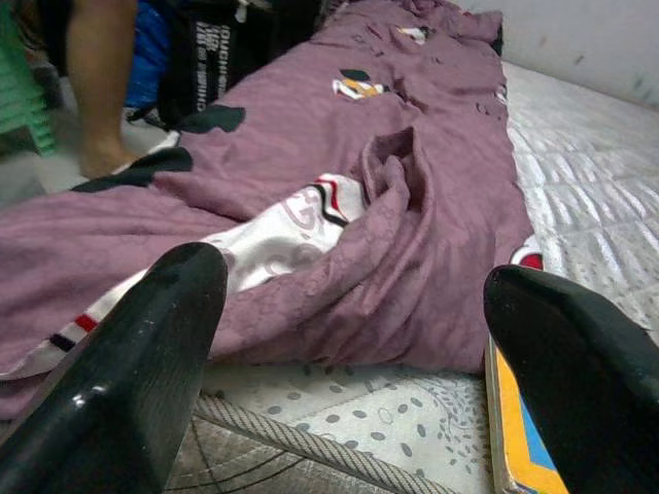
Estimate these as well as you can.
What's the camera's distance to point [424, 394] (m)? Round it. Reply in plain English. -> From the viewpoint of this photo, point [424, 394] is 0.26 m away.
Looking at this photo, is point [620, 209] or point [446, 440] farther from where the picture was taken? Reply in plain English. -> Comparing how far point [620, 209] and point [446, 440] are from the camera, the farther is point [620, 209].
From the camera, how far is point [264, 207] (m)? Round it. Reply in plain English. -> The scene depth at point [264, 207] is 0.32 m.
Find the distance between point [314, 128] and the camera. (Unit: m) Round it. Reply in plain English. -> Relative to the camera, point [314, 128] sits at a depth of 0.51 m.
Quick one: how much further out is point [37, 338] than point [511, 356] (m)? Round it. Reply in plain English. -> The difference in camera distance, point [37, 338] minus point [511, 356], is 0.12 m.
